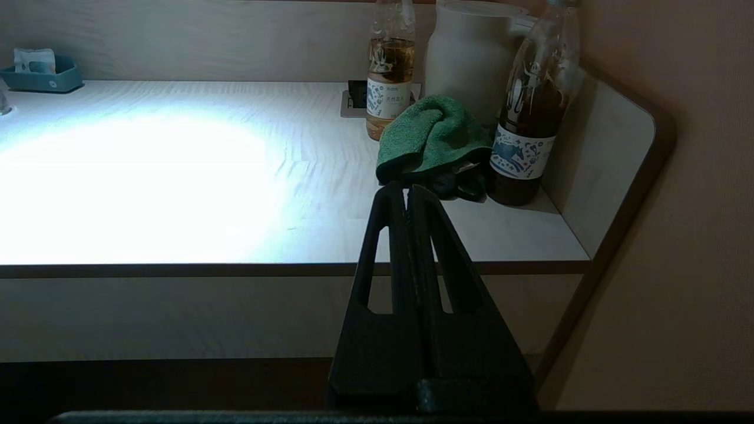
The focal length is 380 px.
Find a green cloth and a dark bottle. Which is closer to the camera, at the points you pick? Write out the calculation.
Green cloth: pixel (436, 139), depth ≈ 47.7 cm
Dark bottle: pixel (545, 63), depth ≈ 36.4 cm
Compare the depths: 36.4 < 47.7
Closer: dark bottle
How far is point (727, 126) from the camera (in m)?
0.271
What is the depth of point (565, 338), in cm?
47.3
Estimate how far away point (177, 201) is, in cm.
44.8
